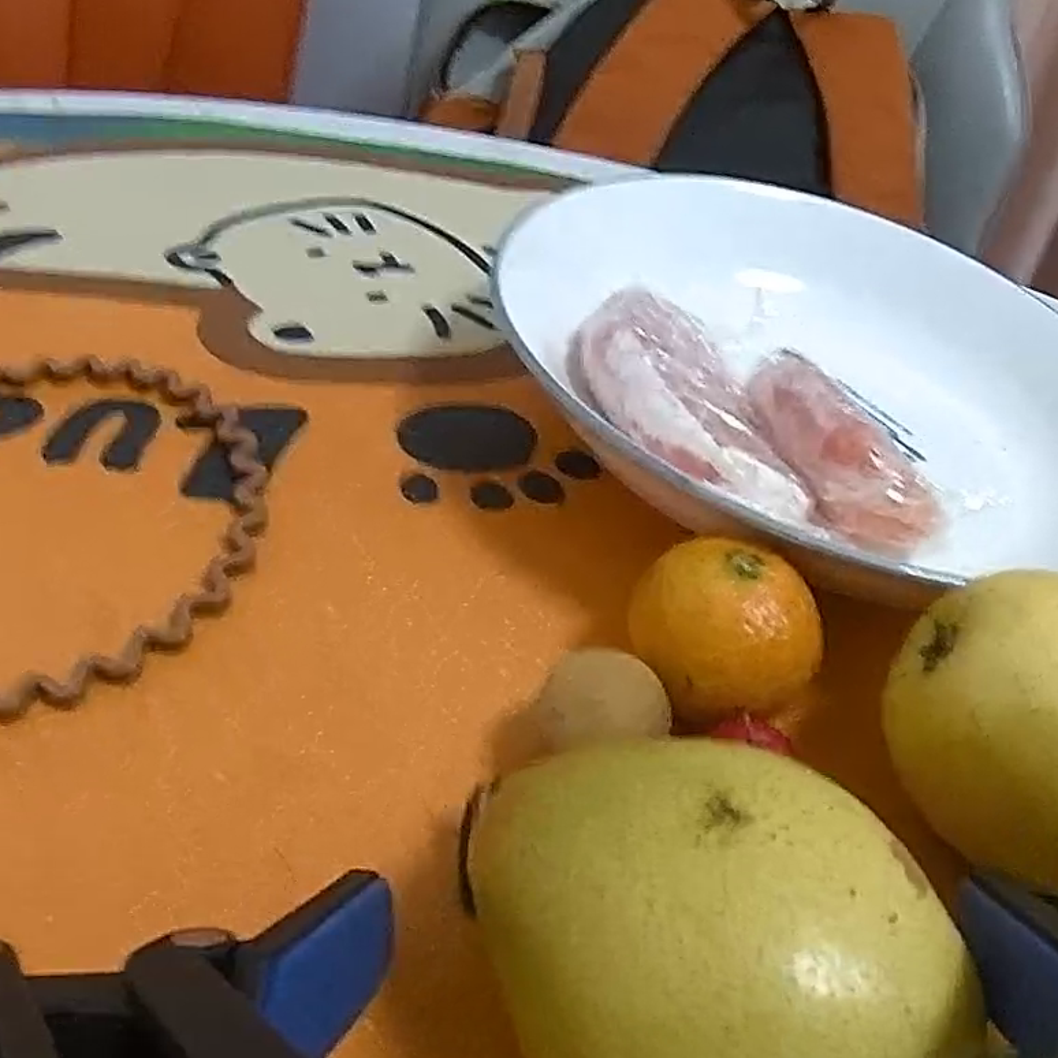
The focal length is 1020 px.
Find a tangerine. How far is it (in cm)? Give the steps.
Pixel: (721, 625)
Opposite edges: (626, 629), (823, 633)
Apparent size = sqrt((823 - 626)^2 + (633 - 629)^2) = 197 px
True size ≈ 3.9 cm
Depth = focal length * true size / apparent size = 1020 * 3.9 / 197 = 20.2 cm
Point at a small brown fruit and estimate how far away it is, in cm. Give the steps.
Pixel: (610, 704)
Opposite edges: (533, 706), (664, 686)
Apparent size = sqrt((664 - 533)^2 + (706 - 686)^2) = 133 px
True size ≈ 2.5 cm
Depth = focal length * true size / apparent size = 1020 * 2.5 / 133 = 19.2 cm
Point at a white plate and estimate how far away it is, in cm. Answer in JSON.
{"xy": [964, 346], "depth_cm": 33.8}
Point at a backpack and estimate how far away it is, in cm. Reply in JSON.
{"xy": [689, 75], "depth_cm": 61.9}
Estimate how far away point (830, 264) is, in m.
0.34
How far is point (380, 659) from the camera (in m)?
0.21
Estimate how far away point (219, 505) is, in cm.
22.4
